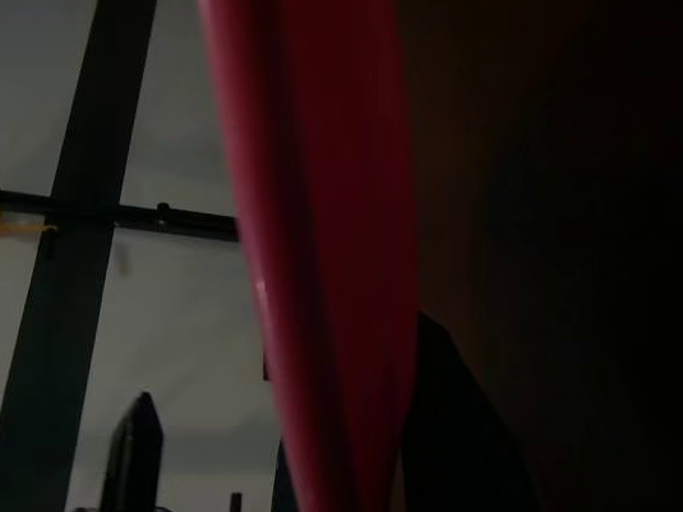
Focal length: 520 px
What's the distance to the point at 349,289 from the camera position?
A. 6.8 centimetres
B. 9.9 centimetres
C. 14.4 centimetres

A.

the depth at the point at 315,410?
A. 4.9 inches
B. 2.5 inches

B.

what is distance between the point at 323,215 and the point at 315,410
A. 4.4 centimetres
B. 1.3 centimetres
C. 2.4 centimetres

C.

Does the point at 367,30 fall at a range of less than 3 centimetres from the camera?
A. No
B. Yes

A.

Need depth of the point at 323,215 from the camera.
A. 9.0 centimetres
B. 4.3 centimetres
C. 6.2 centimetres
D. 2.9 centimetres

C.

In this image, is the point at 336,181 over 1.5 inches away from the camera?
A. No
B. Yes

B.

